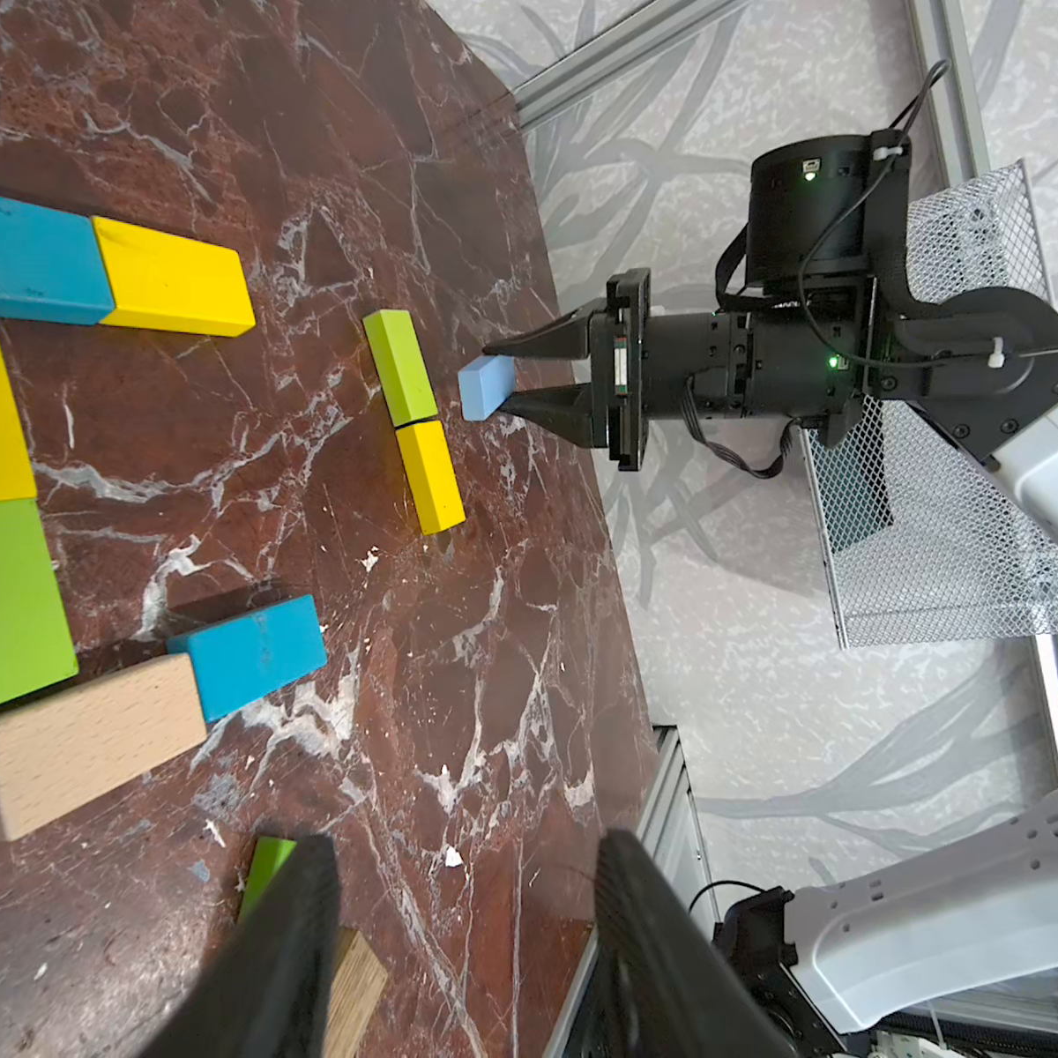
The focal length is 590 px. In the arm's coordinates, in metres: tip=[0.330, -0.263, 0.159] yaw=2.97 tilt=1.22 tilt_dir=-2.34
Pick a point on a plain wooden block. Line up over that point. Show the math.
Plain wooden block: at (75, 743)
Spot straight below the gripper: (32, 839)
Error right in the picture ~ -0.002 m
Error up in the picture ~ 0.023 m
Picture right, in the arm's axes = (cos(yaw), sin(yaw)) = (cos(2.97), sin(2.97)) = (-0.985, 0.171)
Picture up, in the arm's axes = (-sin(yaw), cos(yaw)) = (-0.171, -0.985)
Move = error right * picture right + error up * picture up = -0.002 * (-0.985, 0.171) + 0.023 * (-0.171, -0.985) = (-0.002, -0.023) m
Target = tip + move = (0.330, -0.263) + (-0.002, -0.023) = (0.328, -0.286) m
Length of the move = sqrt((-0.002)**2 + (-0.023)**2) = 0.023 m
Lined up before the move (within 0.02 m)? 0.023 >= 0.02, so no
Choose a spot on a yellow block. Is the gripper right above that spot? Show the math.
Yellow block: at (181, 288)
Spot straight below the gripper: (32, 839)
Error right in the picture ~ -0.006 m (as if seen from straight overhead; perspective puts the point's pixel right of the landing spot)
Error up in the picture ~ 0.175 m
Picture right, in the arm's axes = (cos(yaw), sin(yaw)) = (cos(2.97), sin(2.97)) = (-0.985, 0.171)
Picture up, in the arm's axes = (-sin(yaw), cos(yaw)) = (-0.171, -0.985)
Move = error right * picture right + error up * picture up = -0.006 * (-0.985, 0.171) + 0.175 * (-0.171, -0.985) = (-0.024, -0.173) m
Target = tip + move = (0.330, -0.263) + (-0.024, -0.173) = (0.306, -0.436) m
Length of the move = sqrt((-0.024)**2 + (-0.173)**2) = 0.175 m
Lined up (within 0.02 m)? 0.175 >= 0.02, so no
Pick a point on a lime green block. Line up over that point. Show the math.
Lime green block: at (269, 846)
Spot straight below the gripper: (32, 839)
Error right in the picture ~ 0.080 m
Error up in the picture ~ -0.004 m
Picture right, in the arm's axes = (cos(yaw), sin(yaw)) = (cos(2.97), sin(2.97)) = (-0.985, 0.171)
Picture up, in the arm's axes = (-sin(yaw), cos(yaw)) = (-0.171, -0.985)
Move = error right * picture right + error up * picture up = 0.080 * (-0.985, 0.171) + (-0.004) * (-0.171, -0.985) = (-0.078, 0.018) m
Target = tip + move = (0.330, -0.263) + (-0.078, 0.018) = (0.252, -0.245) m
Length of the move = sqrt((-0.078)**2 + 0.018**2) = 0.080 m
Lined up before the move (within 0.02 m)? 0.080 >= 0.02, so no
